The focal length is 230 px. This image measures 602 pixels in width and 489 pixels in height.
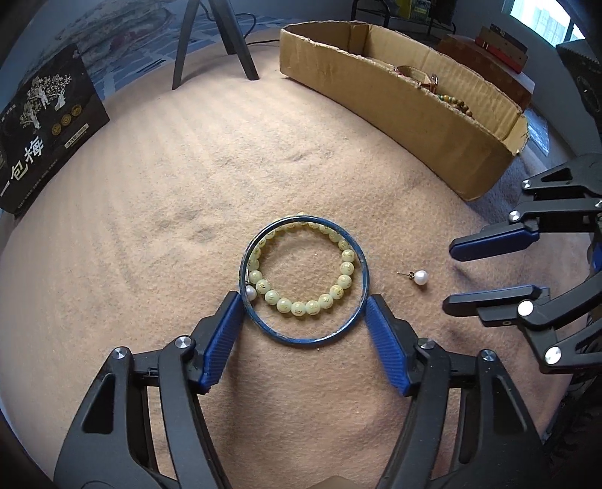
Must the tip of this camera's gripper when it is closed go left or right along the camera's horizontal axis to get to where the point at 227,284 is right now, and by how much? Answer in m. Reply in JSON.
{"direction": "left", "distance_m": 0.042}

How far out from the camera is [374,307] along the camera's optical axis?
106 mm

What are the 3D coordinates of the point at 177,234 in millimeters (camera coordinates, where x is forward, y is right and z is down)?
(138, -82, -2)

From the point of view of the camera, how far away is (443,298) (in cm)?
12.2

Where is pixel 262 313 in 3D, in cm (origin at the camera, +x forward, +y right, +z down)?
(11.8, -2.1, 4.0)

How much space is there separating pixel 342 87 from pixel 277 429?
0.834ft

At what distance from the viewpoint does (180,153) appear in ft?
0.56

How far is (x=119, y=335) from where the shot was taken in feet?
0.34

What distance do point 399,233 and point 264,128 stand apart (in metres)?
0.14

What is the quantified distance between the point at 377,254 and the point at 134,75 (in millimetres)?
609

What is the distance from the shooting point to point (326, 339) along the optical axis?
11.1 cm

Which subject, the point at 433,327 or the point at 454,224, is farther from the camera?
the point at 454,224

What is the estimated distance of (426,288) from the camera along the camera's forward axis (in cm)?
12.5

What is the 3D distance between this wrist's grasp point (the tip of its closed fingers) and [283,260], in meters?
0.02

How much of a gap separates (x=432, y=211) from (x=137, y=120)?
326 millimetres

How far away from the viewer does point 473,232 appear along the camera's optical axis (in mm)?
144

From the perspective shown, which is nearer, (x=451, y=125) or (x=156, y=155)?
(x=451, y=125)

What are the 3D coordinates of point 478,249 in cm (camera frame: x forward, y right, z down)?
(10.7, 10.3, 0.7)

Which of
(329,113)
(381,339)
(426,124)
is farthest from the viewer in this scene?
(329,113)

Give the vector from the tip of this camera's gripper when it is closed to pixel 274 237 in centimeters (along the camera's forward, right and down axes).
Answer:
(0.7, -1.6, -3.5)

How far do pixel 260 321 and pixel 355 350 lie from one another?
0.170 feet

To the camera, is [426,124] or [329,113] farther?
[329,113]

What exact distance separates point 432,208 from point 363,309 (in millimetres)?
92

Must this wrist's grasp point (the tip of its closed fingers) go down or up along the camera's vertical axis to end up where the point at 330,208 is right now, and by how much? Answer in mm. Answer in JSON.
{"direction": "up", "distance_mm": 53}

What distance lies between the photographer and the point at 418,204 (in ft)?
0.50

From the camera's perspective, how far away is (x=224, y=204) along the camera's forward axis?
0.15 metres

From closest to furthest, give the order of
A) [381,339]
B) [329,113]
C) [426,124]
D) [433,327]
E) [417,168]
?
[381,339] → [433,327] → [426,124] → [417,168] → [329,113]
